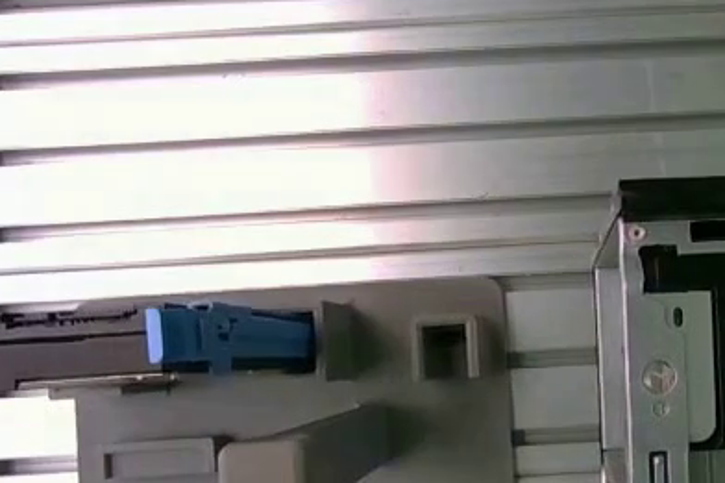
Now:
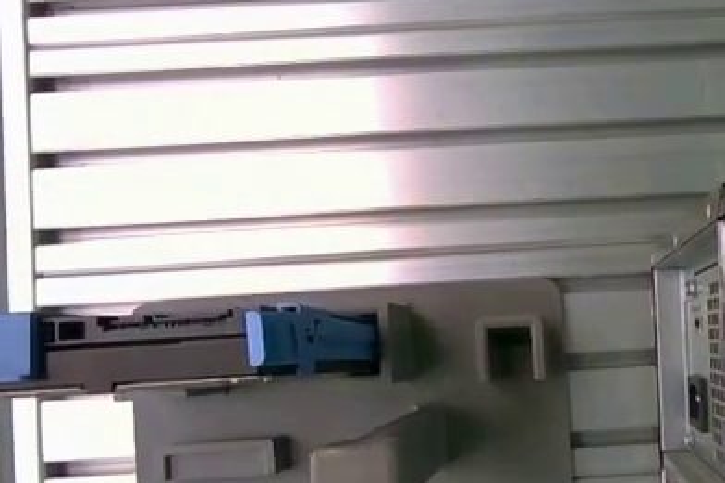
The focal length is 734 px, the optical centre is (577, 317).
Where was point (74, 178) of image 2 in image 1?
[17, 176]
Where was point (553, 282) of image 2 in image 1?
[495, 280]
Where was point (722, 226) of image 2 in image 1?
[620, 223]
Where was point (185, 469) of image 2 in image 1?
[126, 467]
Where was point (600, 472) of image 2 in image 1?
[543, 470]
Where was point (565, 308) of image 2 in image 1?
[507, 306]
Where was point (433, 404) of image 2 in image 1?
[373, 402]
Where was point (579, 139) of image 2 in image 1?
[522, 138]
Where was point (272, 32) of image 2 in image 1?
[216, 31]
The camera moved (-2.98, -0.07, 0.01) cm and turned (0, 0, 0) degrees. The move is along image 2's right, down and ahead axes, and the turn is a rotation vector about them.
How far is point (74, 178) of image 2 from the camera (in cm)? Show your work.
Same point in image 1: (17, 176)
Lens distortion: too large to triangulate
Estimated depth ≈ 37.2 cm
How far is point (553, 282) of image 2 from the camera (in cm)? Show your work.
Same point in image 1: (495, 280)
Lens distortion: small
Without the rotation = (495, 280) rotated by (0, 0, 0) degrees = (495, 280)
Disparity in x = 495 - 553 = -58 px
Pixels from centre = 495 - 577 = -82 px
Depth = (focal length * move right - pixels from centre * move ahead) / disparity = (734 * (-2.98) - (-82) * 0.01) / (-58) = (-2187.32 - (-0.82)) / (-58) = -2186.5 / (-58) = 37.7 cm
